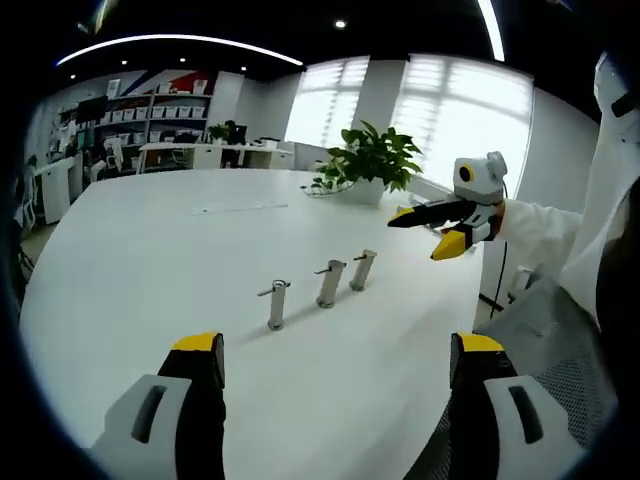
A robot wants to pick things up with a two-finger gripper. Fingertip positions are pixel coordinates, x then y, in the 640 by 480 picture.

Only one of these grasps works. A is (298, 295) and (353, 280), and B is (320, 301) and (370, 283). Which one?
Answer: A

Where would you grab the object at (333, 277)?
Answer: [[301, 284], [351, 283]]

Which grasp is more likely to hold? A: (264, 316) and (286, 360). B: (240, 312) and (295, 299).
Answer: B

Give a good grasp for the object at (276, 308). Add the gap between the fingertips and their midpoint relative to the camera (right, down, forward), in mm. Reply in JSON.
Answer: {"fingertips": [[237, 310], [302, 306]], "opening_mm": 70, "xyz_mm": [-65, 67, 206]}

